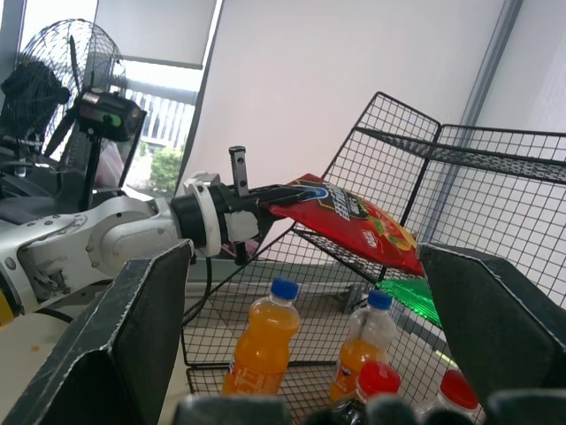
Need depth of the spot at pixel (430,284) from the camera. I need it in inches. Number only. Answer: 3.8
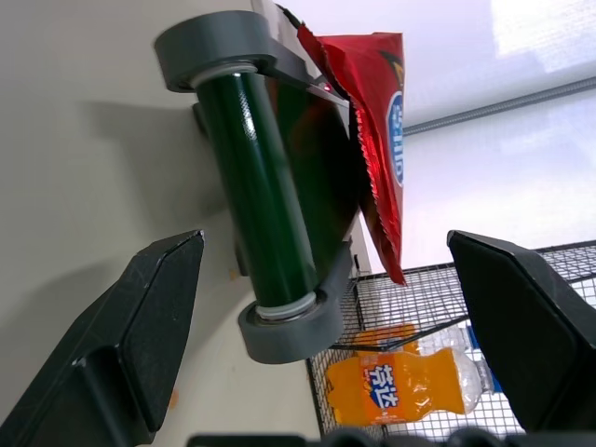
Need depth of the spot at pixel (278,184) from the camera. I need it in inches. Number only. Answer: 5.4
